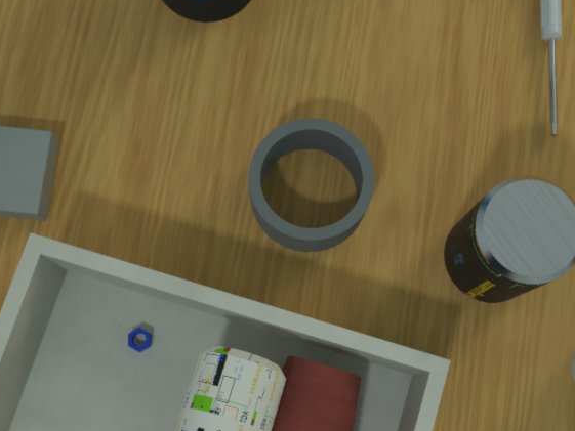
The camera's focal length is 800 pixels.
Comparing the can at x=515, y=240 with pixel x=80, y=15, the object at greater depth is pixel x=80, y=15.
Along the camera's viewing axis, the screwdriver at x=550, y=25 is 66.1 cm out.
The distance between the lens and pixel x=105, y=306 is 61.6 cm.
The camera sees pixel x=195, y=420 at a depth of 49.8 cm.
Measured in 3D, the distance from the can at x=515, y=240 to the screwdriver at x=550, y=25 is 23.1 cm.
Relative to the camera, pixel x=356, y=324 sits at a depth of 61.8 cm.
